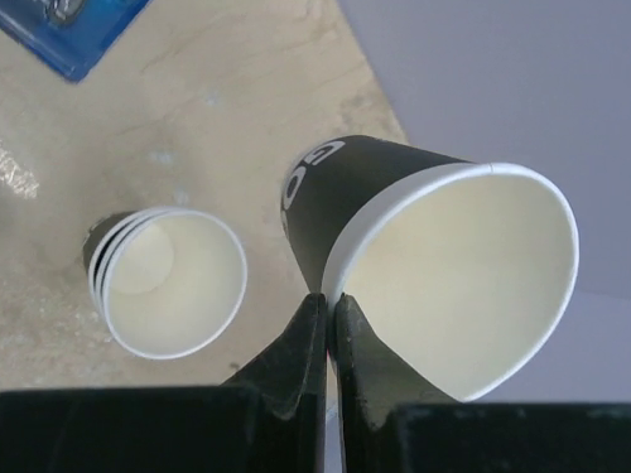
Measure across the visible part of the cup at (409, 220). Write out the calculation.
Real size ≈ 11.7 cm
Endpoints: (315, 149), (553, 329)
Size in pixels = √((553 − 315)² + (329 − 149)²) = 298 px
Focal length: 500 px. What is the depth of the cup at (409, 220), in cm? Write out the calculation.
Distance from the camera = focal length × real size ÷ size in pixels = 500 × 11.7 ÷ 298 = 19.6 cm
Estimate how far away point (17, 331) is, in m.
0.37
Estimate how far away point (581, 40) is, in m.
0.38
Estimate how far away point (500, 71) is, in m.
0.45
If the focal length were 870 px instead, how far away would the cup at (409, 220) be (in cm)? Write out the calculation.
Distance from the camera = focal length × real size ÷ size in pixels = 870 × 11.7 ÷ 298 = 34.2 cm
